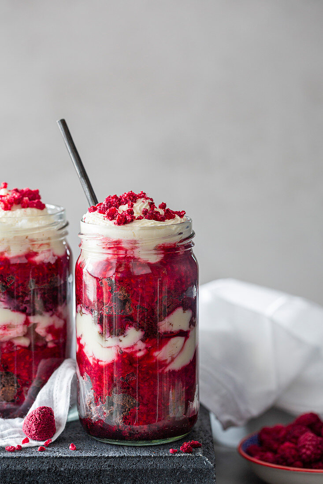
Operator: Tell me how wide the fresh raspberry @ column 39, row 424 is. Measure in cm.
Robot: 2.3 centimeters.
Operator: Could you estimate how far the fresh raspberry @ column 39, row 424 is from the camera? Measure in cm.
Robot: 55.1 centimeters.
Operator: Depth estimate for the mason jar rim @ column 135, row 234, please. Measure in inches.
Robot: 20.7 inches.
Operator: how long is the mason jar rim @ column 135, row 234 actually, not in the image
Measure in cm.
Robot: 7.8 centimeters.
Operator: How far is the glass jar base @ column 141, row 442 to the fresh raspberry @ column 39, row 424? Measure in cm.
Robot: 7.2 centimeters.
